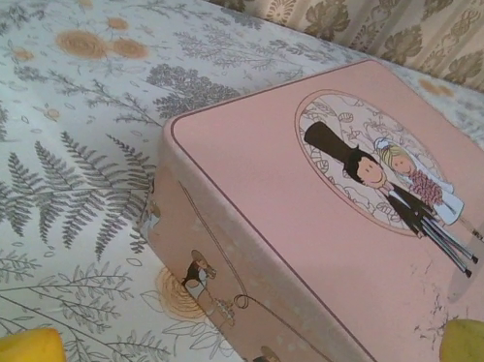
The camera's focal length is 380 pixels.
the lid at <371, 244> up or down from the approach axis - down
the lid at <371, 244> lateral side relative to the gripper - right
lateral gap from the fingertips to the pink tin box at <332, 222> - right 4.1 centimeters
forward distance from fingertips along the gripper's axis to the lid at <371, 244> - 9.1 centimeters
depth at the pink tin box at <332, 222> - 18.5 centimeters
